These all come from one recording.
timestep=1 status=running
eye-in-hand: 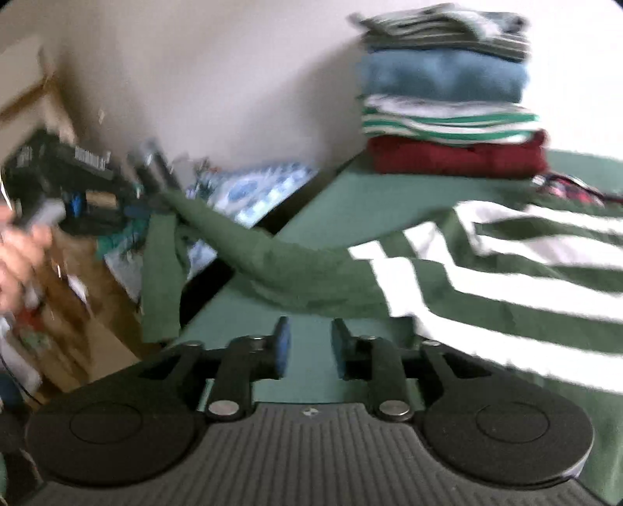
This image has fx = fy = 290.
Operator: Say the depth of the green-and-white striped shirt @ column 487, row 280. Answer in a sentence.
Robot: Looking through the camera, the green-and-white striped shirt @ column 487, row 280 is about 20.7 cm away.
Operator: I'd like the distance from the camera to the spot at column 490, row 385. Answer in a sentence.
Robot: The estimated depth of the spot at column 490, row 385 from the camera is 6.0 cm.
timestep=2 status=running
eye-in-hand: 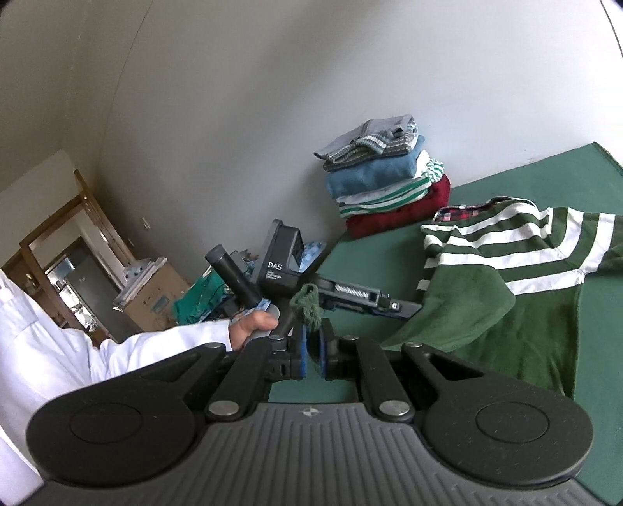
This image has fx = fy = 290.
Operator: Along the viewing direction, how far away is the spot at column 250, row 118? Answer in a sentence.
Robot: From the lens, the spot at column 250, row 118 is about 84.4 cm away.
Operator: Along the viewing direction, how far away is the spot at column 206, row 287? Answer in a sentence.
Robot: The distance between the lens and the spot at column 206, row 287 is 107.8 cm.
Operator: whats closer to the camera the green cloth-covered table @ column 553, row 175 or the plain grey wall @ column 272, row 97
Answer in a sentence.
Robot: Between the green cloth-covered table @ column 553, row 175 and the plain grey wall @ column 272, row 97, the one closer to the camera is the green cloth-covered table.
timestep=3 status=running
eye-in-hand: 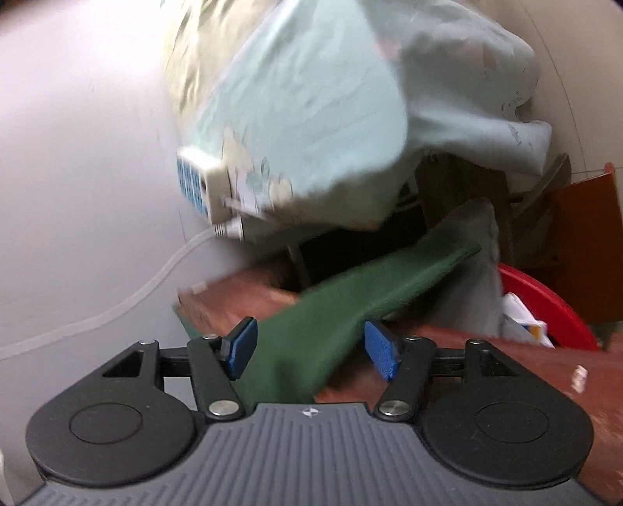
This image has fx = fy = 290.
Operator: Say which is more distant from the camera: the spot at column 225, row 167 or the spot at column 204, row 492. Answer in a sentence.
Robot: Comparing the spot at column 204, row 492 and the spot at column 225, row 167, the more distant object is the spot at column 225, row 167.
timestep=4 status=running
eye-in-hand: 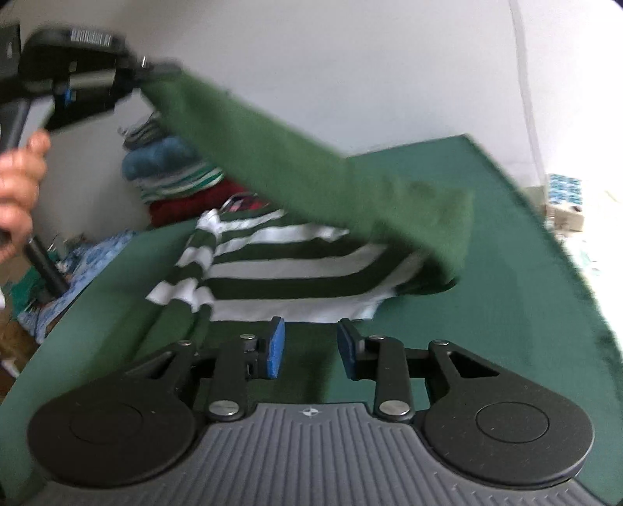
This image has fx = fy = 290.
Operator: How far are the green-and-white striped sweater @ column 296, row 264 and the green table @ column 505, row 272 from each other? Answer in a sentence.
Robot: Measured point to point, the green-and-white striped sweater @ column 296, row 264 and the green table @ column 505, row 272 are 18.7 cm apart.
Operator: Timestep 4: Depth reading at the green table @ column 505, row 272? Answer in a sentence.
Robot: The green table @ column 505, row 272 appears at a camera distance of 18.7 cm.
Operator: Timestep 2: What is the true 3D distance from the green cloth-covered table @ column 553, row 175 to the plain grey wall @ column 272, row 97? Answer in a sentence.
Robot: Between the green cloth-covered table @ column 553, row 175 and the plain grey wall @ column 272, row 97, the distance is 76.6 cm.
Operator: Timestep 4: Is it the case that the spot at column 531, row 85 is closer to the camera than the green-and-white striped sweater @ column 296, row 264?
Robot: nope
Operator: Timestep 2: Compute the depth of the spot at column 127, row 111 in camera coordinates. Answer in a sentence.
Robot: Measured from the camera, the spot at column 127, row 111 is 107.9 cm away.
